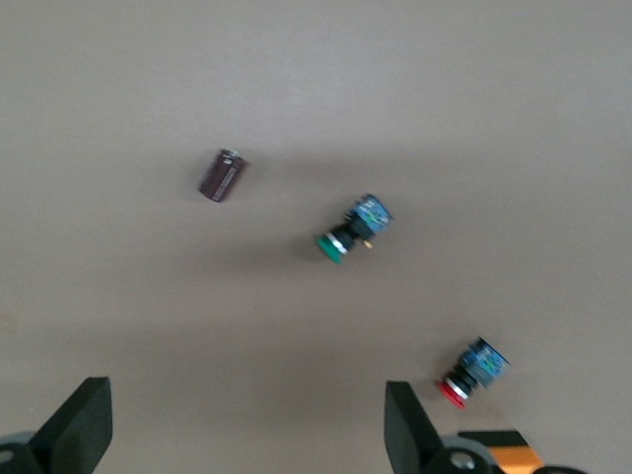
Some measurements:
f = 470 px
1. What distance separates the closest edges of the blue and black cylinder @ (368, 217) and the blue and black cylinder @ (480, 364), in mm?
175 mm
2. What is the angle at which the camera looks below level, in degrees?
75°
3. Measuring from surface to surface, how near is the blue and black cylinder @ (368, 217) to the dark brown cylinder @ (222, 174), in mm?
105 mm
